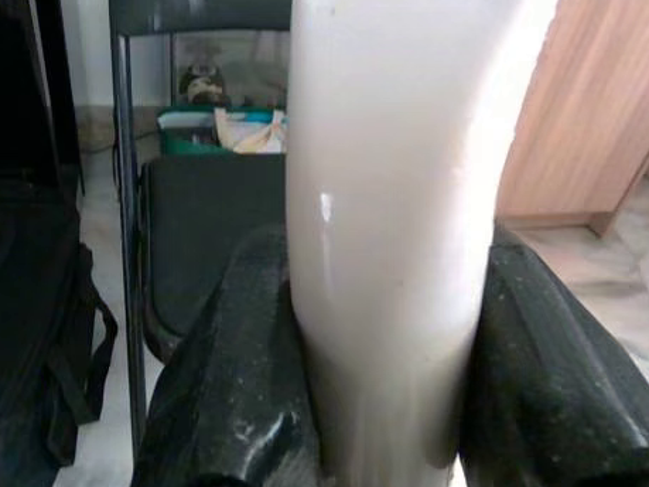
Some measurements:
The dustpan handle at pixel (403, 167) has a depth from the camera of 2.2 inches.
The spot at (458, 143) has a depth from the camera of 2.2 inches.
The spot at (54, 222) has a depth from the camera of 34.0 inches.
The spot at (617, 38) has a depth from the camera of 43.6 inches.
